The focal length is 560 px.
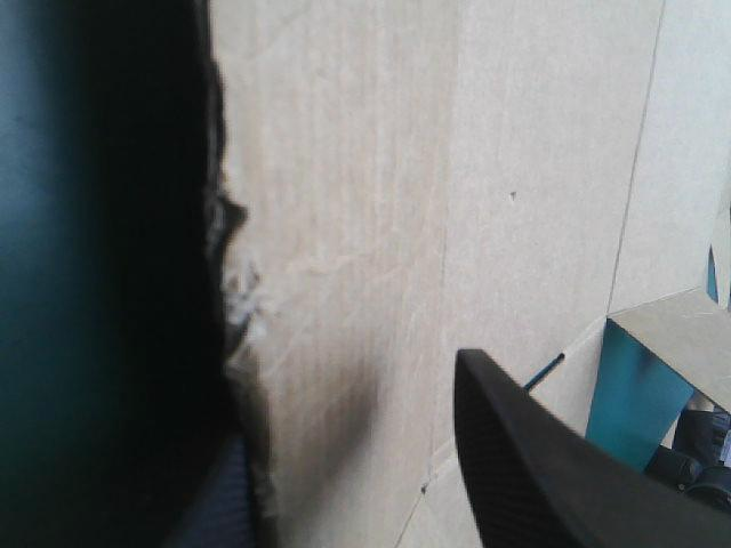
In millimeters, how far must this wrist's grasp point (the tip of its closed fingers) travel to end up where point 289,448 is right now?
26

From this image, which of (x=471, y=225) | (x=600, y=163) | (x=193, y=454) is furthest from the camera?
(x=600, y=163)

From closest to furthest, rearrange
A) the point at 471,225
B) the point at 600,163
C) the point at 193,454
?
the point at 193,454 → the point at 471,225 → the point at 600,163

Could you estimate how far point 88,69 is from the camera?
7.7cm

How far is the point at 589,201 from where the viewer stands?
0.235 metres

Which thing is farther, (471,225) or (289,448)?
(471,225)

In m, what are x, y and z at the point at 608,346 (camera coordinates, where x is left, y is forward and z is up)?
(-0.132, 0.305, -0.054)

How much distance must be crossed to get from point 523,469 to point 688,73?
287 mm

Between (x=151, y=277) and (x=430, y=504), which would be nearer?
(x=151, y=277)

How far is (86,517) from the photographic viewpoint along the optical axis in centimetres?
6.6

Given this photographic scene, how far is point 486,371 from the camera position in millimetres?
104

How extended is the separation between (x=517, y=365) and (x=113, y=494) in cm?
17.5

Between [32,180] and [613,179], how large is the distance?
23.4 cm

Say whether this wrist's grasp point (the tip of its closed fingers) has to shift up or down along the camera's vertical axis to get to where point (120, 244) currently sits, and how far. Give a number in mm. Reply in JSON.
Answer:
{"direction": "up", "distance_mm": 32}

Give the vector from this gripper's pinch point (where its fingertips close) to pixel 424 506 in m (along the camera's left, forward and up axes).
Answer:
(-0.019, 0.066, -0.054)

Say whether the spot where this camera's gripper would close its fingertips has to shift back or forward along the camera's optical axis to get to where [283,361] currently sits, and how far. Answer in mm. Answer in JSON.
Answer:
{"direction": "back", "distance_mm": 29}

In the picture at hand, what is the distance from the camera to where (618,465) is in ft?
0.246

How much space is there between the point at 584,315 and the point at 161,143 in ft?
0.756

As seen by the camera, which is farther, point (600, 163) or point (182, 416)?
point (600, 163)

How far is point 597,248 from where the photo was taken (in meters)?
0.257

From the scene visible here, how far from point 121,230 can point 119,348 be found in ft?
0.063

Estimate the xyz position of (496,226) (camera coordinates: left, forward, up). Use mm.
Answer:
(-42, 176, 6)

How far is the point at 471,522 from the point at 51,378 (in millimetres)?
188

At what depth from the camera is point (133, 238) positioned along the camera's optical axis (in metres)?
0.086

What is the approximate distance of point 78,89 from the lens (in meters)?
0.076

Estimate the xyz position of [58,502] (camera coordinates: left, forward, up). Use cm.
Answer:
(4.7, 8.8, -4.0)

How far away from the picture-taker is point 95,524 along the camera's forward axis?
0.064m
